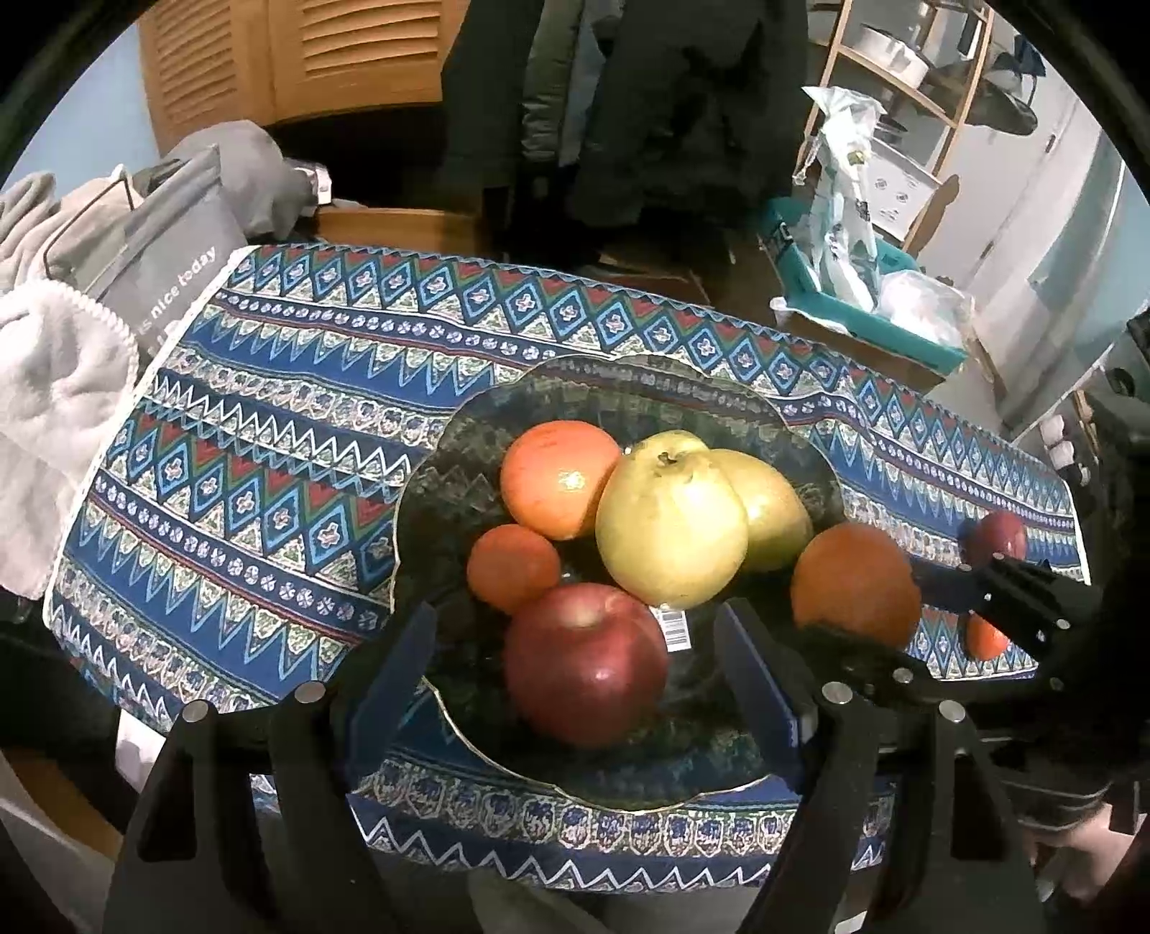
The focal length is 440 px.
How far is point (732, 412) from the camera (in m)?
0.258
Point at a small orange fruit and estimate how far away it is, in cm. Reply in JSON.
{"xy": [512, 565], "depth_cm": 20.0}
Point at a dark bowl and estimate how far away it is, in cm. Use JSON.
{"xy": [696, 747], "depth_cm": 19.2}
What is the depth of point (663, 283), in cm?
71.0
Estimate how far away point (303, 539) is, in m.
0.229
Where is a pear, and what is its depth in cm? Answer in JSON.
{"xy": [673, 516], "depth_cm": 16.3}
